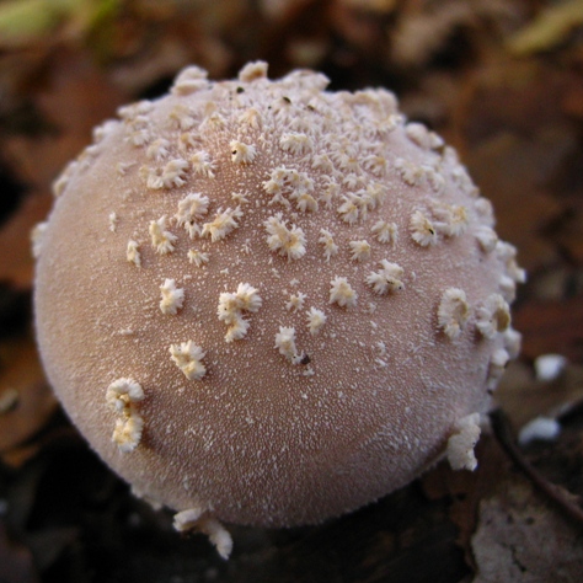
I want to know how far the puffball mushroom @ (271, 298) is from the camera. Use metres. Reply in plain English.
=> Estimated at 0.058 m.
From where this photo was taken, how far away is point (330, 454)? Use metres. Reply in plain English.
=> About 0.058 m.
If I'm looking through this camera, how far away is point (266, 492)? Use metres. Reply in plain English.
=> 0.060 m or so.
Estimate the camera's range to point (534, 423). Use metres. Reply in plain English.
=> About 0.075 m.
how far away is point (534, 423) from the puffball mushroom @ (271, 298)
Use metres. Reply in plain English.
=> Best guess: 0.036 m.
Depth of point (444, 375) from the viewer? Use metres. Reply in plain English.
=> It's 0.060 m away.
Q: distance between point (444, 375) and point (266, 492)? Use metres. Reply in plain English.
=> Somewhere around 0.017 m.
